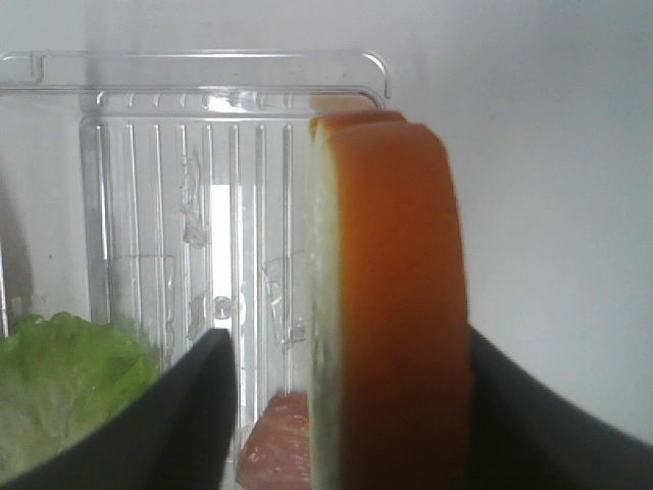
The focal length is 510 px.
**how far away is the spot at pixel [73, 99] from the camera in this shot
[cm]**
20.7

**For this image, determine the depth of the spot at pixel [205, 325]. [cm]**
22.0

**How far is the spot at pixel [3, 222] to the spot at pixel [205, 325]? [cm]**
9.7

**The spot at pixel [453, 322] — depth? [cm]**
7.8

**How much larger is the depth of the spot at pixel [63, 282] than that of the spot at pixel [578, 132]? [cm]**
2.9

